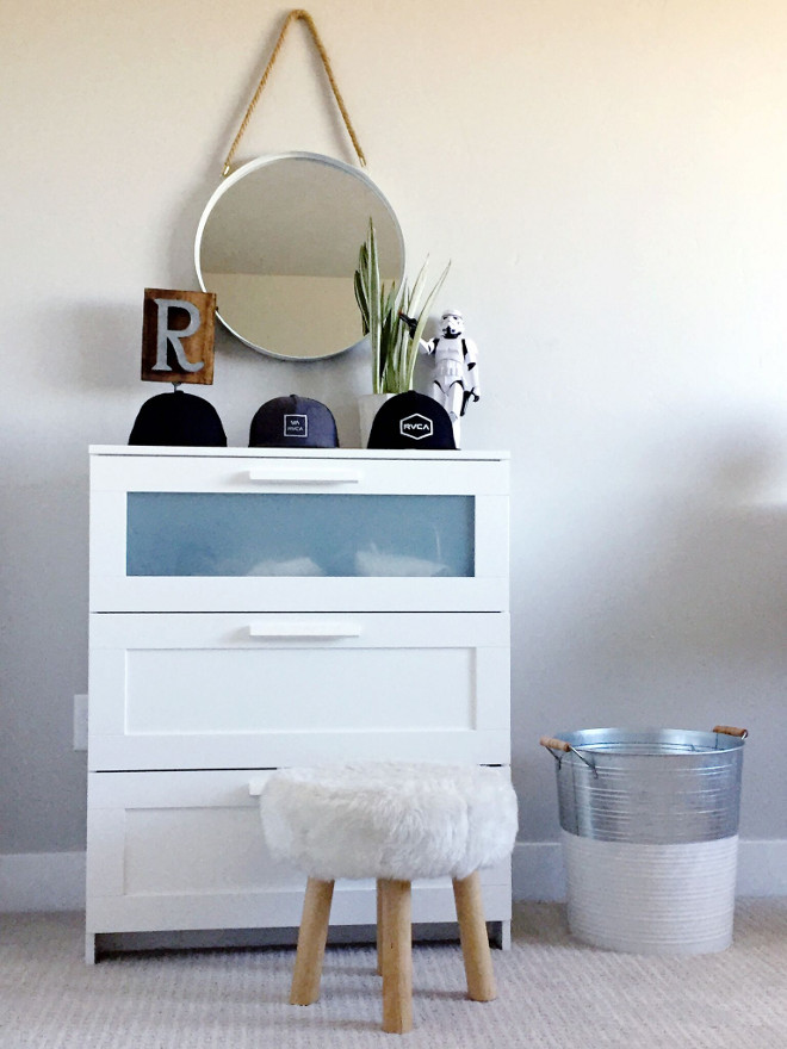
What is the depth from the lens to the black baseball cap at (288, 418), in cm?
202.0
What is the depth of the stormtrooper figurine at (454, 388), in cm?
228.1
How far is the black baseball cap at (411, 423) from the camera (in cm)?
200.2
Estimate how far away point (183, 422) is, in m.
1.962
